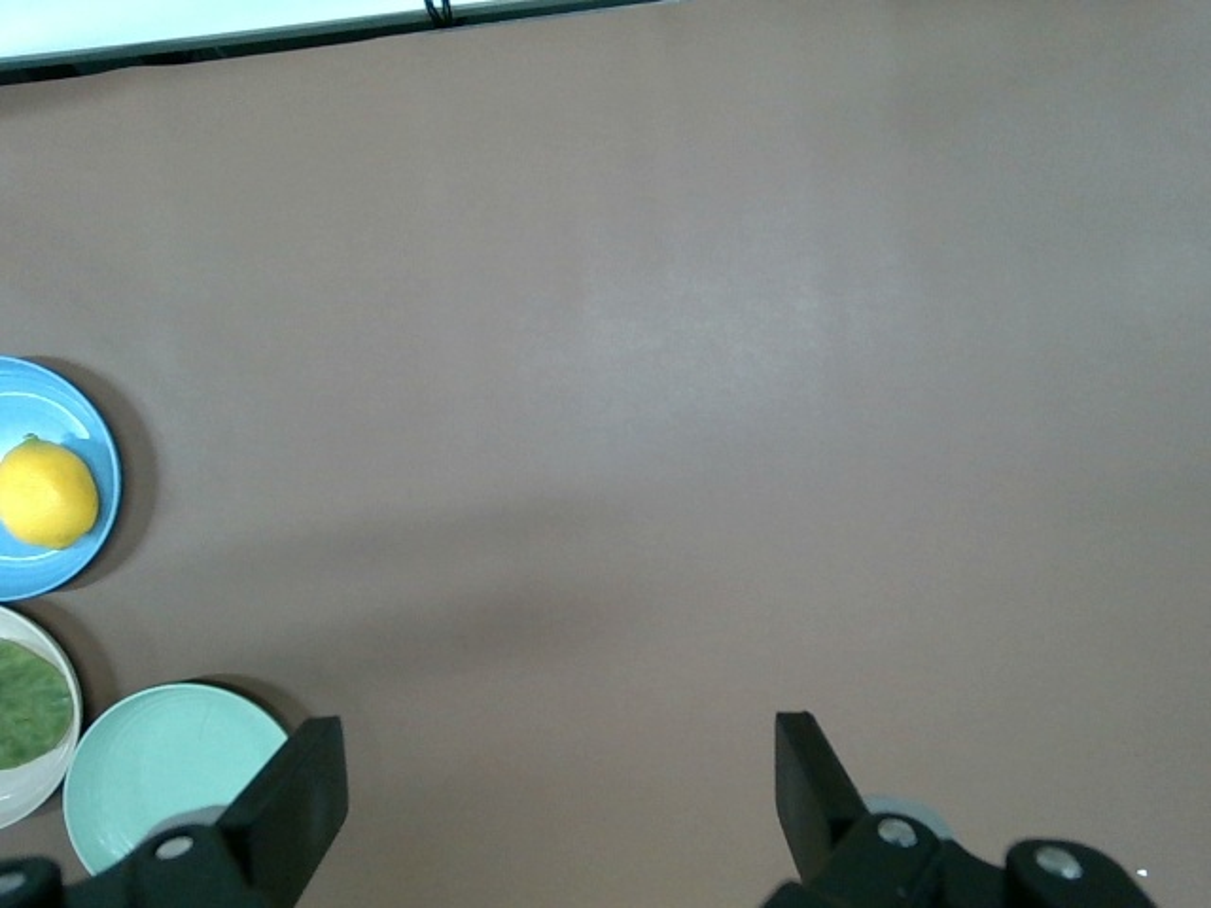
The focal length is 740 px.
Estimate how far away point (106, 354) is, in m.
0.599
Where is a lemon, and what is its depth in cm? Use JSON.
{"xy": [48, 492], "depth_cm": 55.7}
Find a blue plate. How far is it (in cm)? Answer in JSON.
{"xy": [89, 413], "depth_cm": 58.6}
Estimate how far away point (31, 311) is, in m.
0.596
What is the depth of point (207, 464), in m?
0.607
